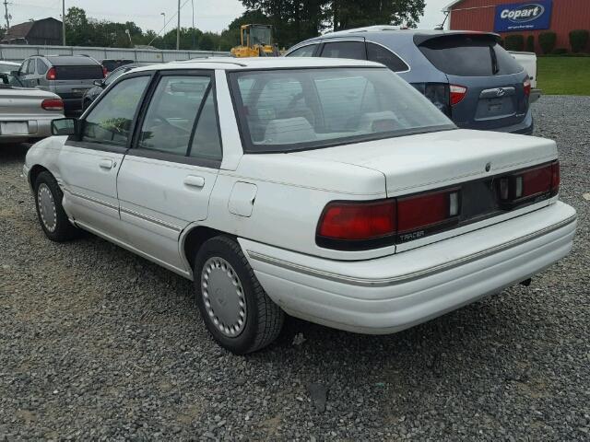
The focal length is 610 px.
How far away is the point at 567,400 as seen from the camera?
115 inches

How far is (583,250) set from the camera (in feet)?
16.0

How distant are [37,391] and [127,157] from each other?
5.15 feet

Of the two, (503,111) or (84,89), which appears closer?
(503,111)

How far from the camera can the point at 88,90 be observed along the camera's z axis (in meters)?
14.8

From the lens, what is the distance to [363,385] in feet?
10.1

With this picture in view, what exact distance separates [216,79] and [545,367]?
236 cm

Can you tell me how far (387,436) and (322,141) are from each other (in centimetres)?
148

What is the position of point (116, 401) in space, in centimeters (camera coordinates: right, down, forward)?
(-87, 88, 299)

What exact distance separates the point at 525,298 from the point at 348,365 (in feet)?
4.82

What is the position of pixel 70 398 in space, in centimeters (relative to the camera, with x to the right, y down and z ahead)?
(-110, 87, 302)

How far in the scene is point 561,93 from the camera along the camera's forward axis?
20828mm

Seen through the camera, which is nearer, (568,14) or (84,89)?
(84,89)

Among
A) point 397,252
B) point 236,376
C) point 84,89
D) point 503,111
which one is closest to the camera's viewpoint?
point 397,252

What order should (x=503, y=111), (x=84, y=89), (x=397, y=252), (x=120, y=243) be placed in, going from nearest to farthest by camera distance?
(x=397, y=252)
(x=120, y=243)
(x=503, y=111)
(x=84, y=89)

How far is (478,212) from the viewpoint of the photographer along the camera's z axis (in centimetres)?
302

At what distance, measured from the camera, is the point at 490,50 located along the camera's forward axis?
673cm

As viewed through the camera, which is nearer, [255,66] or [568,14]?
[255,66]

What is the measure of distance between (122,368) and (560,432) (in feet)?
7.14

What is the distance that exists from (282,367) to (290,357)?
0.11m

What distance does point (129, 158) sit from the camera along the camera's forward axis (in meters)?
3.95

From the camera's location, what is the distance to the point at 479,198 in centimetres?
301

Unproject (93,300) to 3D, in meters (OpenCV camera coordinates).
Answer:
(-1.38, 0.55, 4.21)
